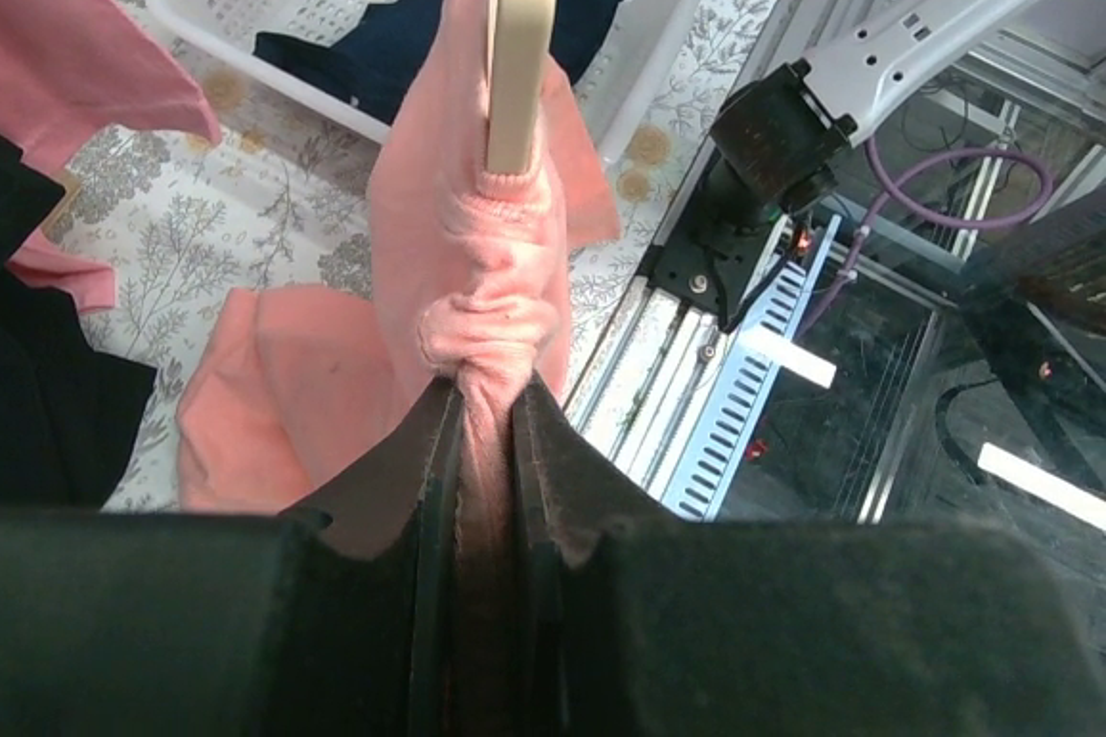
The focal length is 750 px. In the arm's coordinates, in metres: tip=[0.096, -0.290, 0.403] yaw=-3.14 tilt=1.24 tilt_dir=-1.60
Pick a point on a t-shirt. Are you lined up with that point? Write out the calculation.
T-shirt: pixel (477, 261)
Where the gripper would land if lowered vertically: (479, 380)
Error right in the picture ≈ -0.003 m
Error up in the picture ≈ 0.015 m
Picture right, in the arm's axes = (cos(yaw), sin(yaw)) = (cos(-3.14), sin(-3.14)) = (-1.000, -0.002)
Picture up, in the arm's axes = (-sin(yaw), cos(yaw)) = (0.002, -1.000)
Move = error right × picture right + error up × picture up = -0.003 × (-1.000, -0.002) + 0.015 × (0.002, -1.000) = (0.003, -0.015) m
Goal = tip + move = (0.096, -0.290) + (0.003, -0.015) = (0.099, -0.305) m
Length of the move = √(0.003² + (-0.015)²) = 0.015 m
Lined up (within 0.02 m)? 0.015 < 0.02, so yes
